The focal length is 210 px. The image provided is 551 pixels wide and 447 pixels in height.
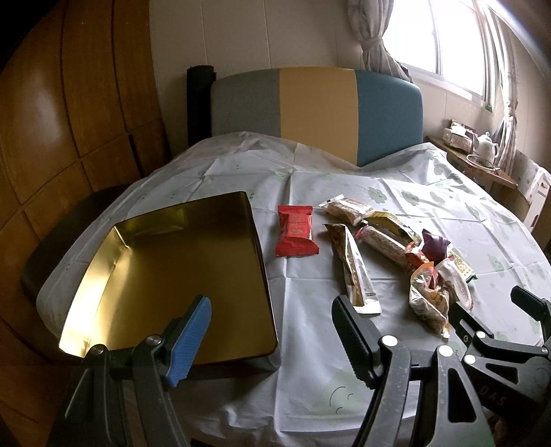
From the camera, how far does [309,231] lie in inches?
12.28

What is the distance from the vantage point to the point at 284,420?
13.8cm

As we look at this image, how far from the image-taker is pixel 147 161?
1.133m

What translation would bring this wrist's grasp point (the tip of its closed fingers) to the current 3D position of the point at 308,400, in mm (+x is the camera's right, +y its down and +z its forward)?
(35, 112, 20)

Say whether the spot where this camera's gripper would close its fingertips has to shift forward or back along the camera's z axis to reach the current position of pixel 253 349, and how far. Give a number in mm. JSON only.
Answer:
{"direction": "forward", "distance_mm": 65}

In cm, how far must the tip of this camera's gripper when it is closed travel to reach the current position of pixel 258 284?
13.2

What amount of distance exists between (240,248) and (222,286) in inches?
2.75

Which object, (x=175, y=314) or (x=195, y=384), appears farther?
(x=175, y=314)

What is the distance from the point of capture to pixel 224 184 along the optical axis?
49.3 centimetres

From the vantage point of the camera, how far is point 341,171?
0.892 metres

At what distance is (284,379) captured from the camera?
17.0 cm

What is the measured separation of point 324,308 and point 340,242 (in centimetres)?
10.8

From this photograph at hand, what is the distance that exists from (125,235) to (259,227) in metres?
0.268

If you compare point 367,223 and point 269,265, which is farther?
point 367,223

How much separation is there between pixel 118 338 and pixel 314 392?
0.248 m

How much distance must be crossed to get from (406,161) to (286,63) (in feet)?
2.816

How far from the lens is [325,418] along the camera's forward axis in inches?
5.32

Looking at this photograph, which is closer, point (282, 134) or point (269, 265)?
point (269, 265)

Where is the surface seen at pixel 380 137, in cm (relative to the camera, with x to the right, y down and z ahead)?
(52.5, -49.8, 83.4)

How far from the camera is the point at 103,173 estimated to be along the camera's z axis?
2.609 feet

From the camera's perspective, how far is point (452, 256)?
0.753 feet

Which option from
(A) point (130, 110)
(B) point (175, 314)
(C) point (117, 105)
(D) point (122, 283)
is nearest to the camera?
(B) point (175, 314)

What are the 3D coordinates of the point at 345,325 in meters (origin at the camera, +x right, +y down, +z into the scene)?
(0.035, 0.039, 0.088)

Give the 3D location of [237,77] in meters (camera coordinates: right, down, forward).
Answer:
(-0.171, -0.837, 0.843)

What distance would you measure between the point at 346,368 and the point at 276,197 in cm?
34.1

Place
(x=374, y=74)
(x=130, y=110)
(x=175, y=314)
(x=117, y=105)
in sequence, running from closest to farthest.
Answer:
1. (x=175, y=314)
2. (x=374, y=74)
3. (x=117, y=105)
4. (x=130, y=110)

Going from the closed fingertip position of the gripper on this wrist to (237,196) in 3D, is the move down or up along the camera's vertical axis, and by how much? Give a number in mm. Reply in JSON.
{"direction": "up", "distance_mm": 109}
